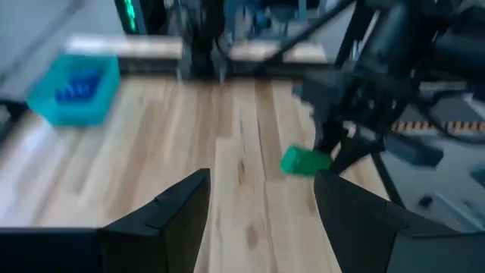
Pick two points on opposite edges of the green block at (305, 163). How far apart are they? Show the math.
Physical span ≈ 3.3 cm
Opposite edges: (302, 175), (309, 150)
Apparent span = sqrt((309 - 302)^2 + (175 - 150)^2) = 26 px
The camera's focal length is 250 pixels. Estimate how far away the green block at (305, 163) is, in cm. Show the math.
Distance from the camera = focal length * physical span / apparent span = 250 * 3.3 / 26 = 31.7 cm
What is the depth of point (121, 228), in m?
0.058
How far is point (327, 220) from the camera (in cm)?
9.3
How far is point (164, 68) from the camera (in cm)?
63.2
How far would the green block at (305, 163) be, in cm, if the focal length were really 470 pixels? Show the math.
Distance from the camera = focal length * physical span / apparent span = 470 * 3.3 / 26 = 59.7 cm
